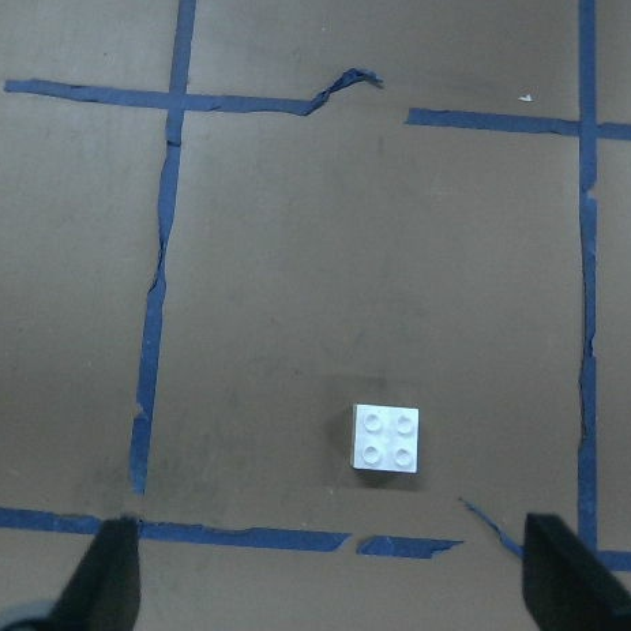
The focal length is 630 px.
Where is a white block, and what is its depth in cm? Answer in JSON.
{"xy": [385, 429], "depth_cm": 31.8}
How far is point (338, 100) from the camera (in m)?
0.367
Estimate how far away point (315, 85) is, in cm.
36.9
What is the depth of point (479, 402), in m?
0.341
